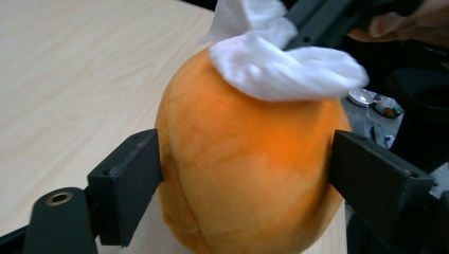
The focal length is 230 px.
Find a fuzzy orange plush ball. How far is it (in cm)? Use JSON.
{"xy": [248, 175], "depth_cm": 8.9}
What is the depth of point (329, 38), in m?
0.102
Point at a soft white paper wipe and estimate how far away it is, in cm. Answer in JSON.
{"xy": [285, 67], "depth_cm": 8.7}
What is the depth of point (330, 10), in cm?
9.6
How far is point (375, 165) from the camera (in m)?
0.071
